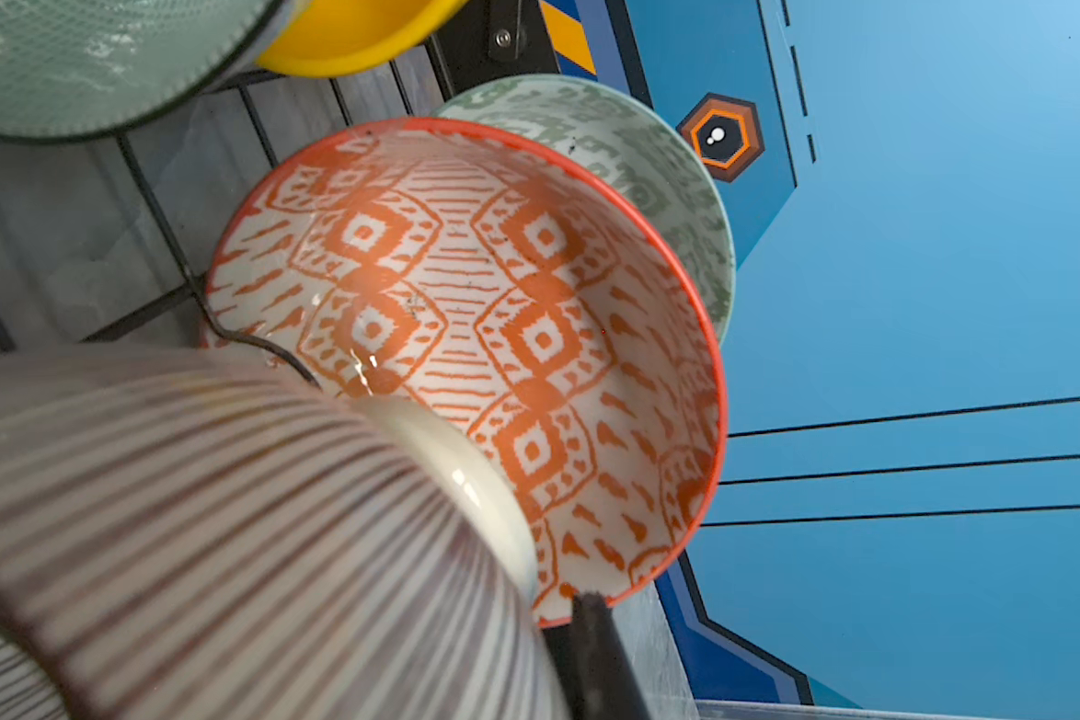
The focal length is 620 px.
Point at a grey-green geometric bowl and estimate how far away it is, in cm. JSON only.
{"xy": [579, 117], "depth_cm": 19.7}
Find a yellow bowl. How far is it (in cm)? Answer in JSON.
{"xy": [358, 40], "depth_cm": 14.3}
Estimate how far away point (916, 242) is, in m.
0.336
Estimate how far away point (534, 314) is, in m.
0.176
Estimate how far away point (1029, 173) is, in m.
0.308
